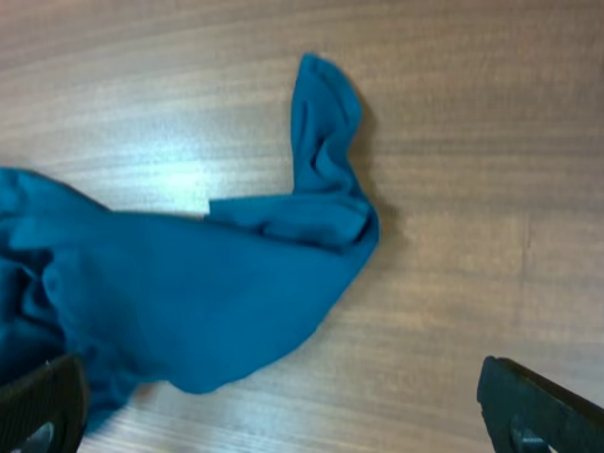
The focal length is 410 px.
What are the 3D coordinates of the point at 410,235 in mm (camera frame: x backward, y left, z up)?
(-356, -94, -8)

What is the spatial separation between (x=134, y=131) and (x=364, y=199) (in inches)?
10.45

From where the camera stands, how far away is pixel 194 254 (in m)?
0.403

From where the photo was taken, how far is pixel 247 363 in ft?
1.294

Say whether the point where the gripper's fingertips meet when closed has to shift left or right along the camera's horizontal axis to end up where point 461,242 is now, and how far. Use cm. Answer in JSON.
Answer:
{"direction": "right", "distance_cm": 13.5}

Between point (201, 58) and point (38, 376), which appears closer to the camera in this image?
point (38, 376)

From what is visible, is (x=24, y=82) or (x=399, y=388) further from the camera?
(x=24, y=82)

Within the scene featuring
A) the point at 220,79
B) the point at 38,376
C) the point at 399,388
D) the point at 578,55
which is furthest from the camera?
the point at 220,79

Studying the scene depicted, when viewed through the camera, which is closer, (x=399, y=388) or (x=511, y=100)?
(x=511, y=100)

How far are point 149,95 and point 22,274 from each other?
0.261m

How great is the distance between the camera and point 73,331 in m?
0.452

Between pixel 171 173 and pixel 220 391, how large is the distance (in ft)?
0.772

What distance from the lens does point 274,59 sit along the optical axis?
38.5 centimetres

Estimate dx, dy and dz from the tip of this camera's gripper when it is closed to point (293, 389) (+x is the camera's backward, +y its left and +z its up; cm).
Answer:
(-30.3, 0.5, -12.4)

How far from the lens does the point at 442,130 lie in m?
0.343

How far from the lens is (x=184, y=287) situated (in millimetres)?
410

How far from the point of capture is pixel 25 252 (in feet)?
1.519

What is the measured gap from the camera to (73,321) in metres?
0.449

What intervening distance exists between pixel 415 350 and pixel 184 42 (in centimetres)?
37.4

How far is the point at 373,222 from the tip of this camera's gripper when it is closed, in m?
0.263

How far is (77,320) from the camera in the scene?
44.8 cm

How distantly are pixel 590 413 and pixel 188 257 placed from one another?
1.232 feet

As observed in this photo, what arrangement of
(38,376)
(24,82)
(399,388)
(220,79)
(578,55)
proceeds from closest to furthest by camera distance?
(38,376) < (578,55) < (399,388) < (220,79) < (24,82)

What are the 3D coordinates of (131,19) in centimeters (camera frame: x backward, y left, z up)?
(-43.2, 18.4, 22.3)

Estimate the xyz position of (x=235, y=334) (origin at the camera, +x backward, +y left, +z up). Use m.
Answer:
(-0.396, 0.064, -0.105)

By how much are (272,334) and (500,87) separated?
0.288 meters

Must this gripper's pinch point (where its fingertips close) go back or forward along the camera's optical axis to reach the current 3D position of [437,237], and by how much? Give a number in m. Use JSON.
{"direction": "forward", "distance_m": 0.254}
